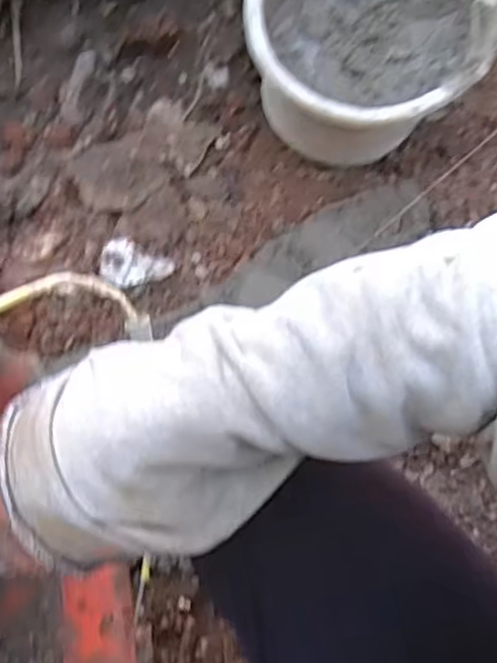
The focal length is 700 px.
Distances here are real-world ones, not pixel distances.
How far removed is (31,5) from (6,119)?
0.436 ft

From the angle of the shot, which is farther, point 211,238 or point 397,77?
point 211,238

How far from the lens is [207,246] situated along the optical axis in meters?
0.832

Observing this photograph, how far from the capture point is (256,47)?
2.190 ft

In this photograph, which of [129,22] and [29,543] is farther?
[129,22]

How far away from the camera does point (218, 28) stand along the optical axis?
33.27 inches

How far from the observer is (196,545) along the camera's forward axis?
1.077 feet

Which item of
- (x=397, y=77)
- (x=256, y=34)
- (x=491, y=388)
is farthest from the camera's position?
(x=397, y=77)

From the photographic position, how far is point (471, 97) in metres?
0.904

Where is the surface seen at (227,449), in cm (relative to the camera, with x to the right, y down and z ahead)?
(-0.9, 4.8, 29.4)

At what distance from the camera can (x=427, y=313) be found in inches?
10.90

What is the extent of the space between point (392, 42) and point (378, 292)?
576mm

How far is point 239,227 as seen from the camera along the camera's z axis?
835 mm

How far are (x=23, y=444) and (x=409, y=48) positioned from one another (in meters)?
0.653

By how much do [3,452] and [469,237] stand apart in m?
0.220

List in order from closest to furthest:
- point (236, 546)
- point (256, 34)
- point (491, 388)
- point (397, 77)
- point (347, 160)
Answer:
point (491, 388), point (236, 546), point (256, 34), point (397, 77), point (347, 160)

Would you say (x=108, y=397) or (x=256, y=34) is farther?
(x=256, y=34)

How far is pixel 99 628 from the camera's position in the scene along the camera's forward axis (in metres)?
0.453

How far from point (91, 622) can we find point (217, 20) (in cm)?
69.6

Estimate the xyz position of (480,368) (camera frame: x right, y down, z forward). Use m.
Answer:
(0.090, 0.014, 0.273)

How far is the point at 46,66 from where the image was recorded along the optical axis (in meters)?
0.813

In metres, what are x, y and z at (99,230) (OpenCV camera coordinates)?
(-0.178, -0.123, 0.828)

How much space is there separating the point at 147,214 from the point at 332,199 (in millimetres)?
226
